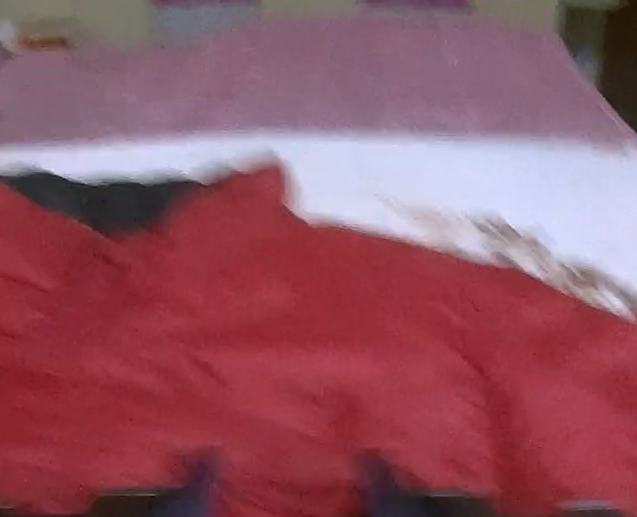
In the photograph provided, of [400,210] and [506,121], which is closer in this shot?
[400,210]

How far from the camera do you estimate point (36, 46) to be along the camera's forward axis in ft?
6.193

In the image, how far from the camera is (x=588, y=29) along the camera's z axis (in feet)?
8.130

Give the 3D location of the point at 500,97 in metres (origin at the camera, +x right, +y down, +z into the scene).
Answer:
(0.377, -0.339, 1.289)

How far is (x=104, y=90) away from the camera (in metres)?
1.425

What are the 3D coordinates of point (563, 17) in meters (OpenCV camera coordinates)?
(1.011, -1.012, 2.428)

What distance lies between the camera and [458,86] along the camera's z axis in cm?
132.8

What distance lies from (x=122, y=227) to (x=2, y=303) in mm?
83

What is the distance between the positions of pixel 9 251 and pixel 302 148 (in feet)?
0.738

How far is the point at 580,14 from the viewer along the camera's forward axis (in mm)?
2430

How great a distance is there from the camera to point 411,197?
0.409m

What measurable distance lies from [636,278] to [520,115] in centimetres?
94.1

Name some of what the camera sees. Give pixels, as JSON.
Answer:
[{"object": "jacket", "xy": [204, 351]}]

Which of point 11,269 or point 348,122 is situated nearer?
point 11,269

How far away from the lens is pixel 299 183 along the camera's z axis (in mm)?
420

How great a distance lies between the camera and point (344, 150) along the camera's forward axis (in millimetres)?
468

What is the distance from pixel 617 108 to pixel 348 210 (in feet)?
8.915
